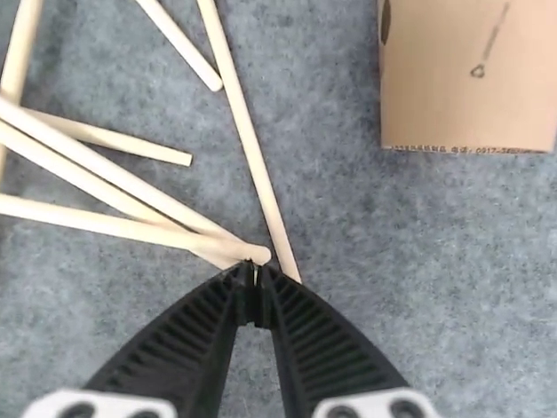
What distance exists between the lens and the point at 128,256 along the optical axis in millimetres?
143

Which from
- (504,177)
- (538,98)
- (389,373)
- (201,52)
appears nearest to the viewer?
(389,373)

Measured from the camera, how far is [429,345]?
0.168 metres

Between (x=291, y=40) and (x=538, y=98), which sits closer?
(x=538, y=98)

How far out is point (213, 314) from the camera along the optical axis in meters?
0.104

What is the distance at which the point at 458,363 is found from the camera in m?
0.171

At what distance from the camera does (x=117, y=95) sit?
5.61 inches

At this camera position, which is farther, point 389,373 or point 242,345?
point 242,345

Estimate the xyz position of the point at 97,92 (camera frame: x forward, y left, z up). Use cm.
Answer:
(14.1, 6.3, 4.0)

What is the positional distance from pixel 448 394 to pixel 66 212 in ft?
0.536

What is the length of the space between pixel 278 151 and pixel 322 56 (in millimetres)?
42

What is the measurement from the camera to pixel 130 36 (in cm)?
14.3

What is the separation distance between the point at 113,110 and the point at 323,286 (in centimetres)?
10.1

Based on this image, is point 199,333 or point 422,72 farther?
point 422,72

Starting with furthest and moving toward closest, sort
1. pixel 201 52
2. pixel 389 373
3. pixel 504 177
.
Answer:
pixel 504 177
pixel 201 52
pixel 389 373

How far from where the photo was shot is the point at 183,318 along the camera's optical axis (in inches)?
3.93

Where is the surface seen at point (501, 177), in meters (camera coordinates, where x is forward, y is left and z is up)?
(0.174, -0.097, 0.014)

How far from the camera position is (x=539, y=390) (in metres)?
0.179

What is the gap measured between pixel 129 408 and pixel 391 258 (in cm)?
11.8

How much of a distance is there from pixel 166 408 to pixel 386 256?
0.112 metres

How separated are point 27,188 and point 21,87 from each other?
0.033 meters

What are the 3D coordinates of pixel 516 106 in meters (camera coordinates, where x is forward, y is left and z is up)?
(0.108, -0.065, 0.028)

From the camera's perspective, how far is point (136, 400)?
74 millimetres
